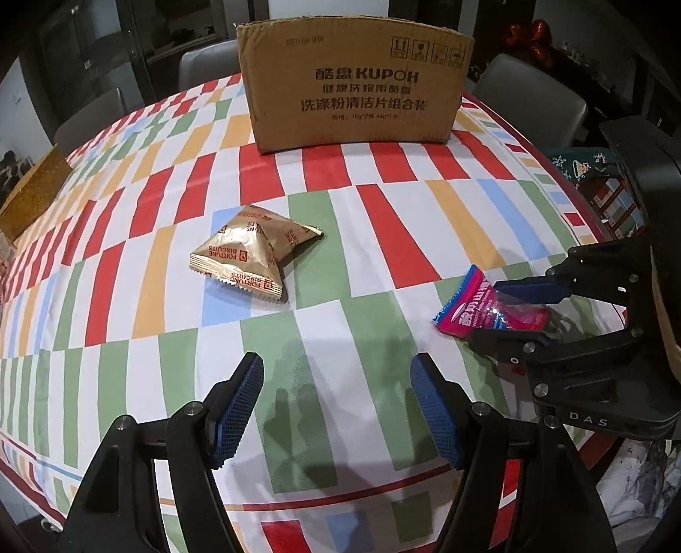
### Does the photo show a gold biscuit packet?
yes

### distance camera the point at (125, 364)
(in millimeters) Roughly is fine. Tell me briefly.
Roughly 143 mm from the viewpoint.

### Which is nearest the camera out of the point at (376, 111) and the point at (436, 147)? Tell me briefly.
Closer: the point at (376, 111)

